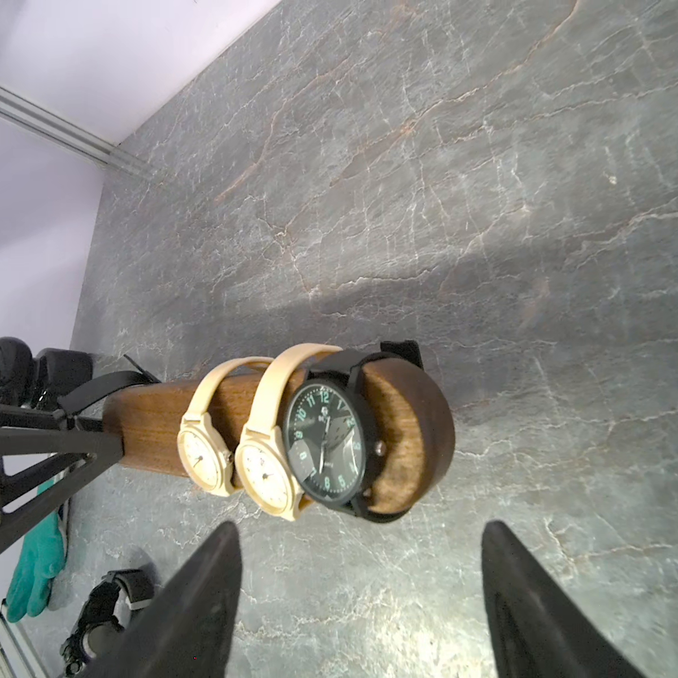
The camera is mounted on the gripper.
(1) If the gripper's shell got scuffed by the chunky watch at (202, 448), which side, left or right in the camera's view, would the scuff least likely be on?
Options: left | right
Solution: right
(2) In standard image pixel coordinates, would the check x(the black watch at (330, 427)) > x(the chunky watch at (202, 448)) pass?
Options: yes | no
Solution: yes
